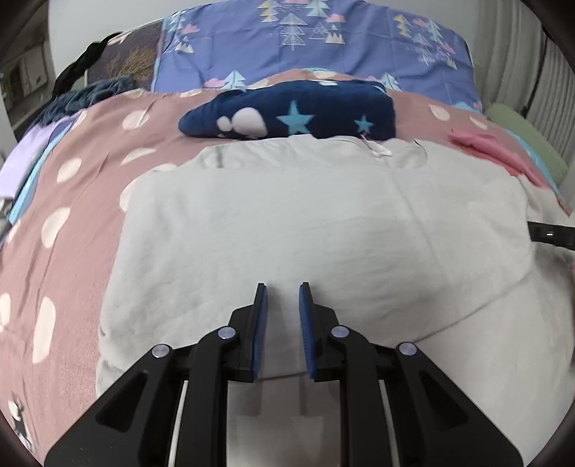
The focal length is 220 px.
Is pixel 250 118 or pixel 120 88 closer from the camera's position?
pixel 250 118

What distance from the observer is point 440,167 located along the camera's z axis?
209mm

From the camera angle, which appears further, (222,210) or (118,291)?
(222,210)

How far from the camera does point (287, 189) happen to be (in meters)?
0.18

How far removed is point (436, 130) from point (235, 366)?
56.4cm

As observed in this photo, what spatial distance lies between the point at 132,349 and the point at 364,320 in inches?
5.40

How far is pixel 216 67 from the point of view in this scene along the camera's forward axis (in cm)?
64.3

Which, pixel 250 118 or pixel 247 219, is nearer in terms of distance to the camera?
pixel 247 219

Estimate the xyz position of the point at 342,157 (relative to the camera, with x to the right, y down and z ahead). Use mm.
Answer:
(56, -76, 211)

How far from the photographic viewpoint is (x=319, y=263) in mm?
139

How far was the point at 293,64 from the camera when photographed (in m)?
0.66

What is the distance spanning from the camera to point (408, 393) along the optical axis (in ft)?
0.16

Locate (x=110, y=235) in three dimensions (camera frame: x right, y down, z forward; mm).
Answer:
(-161, 2, 158)

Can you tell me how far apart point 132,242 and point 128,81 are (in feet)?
3.09

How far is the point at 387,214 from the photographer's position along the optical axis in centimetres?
16.5

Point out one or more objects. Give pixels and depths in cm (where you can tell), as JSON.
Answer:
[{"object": "blue tree-print pillow", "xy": [309, 41]}, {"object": "pale grey garment", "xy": [323, 223], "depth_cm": 15.9}, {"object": "pink polka-dot bed cover", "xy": [62, 230]}, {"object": "lilac cloth", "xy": [23, 162]}, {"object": "folded navy star-print garment", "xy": [294, 110], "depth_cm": 28.8}]

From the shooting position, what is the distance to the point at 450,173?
0.668 feet

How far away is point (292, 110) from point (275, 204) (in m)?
0.20
